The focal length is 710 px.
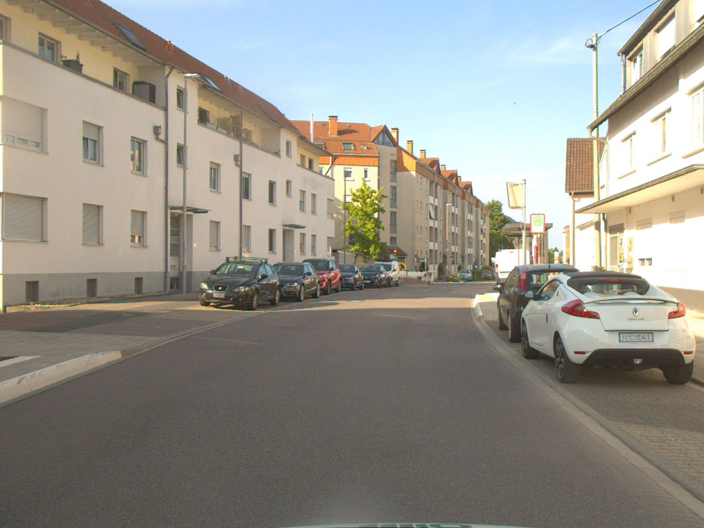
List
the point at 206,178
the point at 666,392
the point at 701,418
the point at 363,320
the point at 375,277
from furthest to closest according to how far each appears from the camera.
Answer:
the point at 375,277
the point at 206,178
the point at 363,320
the point at 666,392
the point at 701,418

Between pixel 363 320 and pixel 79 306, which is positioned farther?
pixel 79 306

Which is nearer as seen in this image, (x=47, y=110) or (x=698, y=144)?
(x=698, y=144)

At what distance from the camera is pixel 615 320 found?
28.6 ft

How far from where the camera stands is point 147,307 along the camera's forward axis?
21098mm

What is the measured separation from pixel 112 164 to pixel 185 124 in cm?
388

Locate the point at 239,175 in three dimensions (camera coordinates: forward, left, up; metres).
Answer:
(37.96, 5.96, 4.48)

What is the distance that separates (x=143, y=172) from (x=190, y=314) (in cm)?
1160

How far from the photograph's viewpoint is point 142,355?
11738mm

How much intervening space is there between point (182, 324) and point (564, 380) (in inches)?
408

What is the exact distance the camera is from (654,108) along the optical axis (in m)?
21.7

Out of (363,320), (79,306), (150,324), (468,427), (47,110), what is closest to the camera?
(468,427)

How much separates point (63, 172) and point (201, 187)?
988cm

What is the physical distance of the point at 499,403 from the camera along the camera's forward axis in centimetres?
766

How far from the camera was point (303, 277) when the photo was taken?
27491 millimetres

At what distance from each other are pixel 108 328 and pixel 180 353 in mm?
4621

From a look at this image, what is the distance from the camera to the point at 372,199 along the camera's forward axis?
71.9m

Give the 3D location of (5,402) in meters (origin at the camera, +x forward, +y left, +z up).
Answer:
(7.95, 3.80, -1.45)

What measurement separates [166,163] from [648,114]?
63.0 feet

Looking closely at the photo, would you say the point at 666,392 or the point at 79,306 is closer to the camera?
the point at 666,392

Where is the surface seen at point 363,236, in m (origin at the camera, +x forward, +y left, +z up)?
(72.49, -1.14, 2.66)

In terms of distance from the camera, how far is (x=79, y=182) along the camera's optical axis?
980 inches

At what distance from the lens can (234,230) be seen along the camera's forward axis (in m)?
37.3
